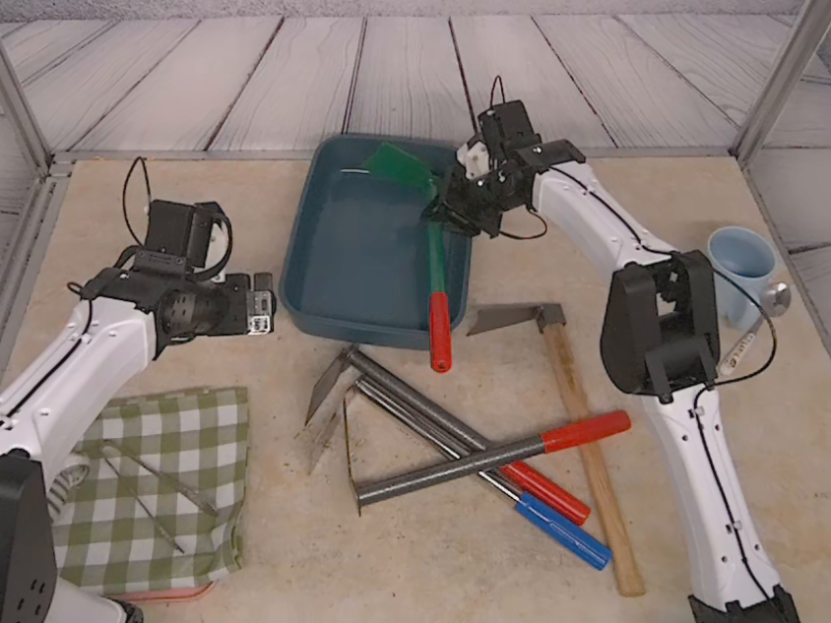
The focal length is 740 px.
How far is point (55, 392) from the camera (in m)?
0.509
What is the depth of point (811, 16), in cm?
104.8
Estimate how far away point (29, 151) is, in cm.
123.7
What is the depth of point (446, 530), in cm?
85.0
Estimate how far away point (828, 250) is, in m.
1.066
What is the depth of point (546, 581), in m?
0.815
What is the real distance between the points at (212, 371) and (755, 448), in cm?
69.0
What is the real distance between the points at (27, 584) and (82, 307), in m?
0.214
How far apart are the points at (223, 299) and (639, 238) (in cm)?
42.6
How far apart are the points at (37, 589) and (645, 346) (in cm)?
52.3
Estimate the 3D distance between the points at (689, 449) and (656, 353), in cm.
9.0
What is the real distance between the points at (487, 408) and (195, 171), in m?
0.607
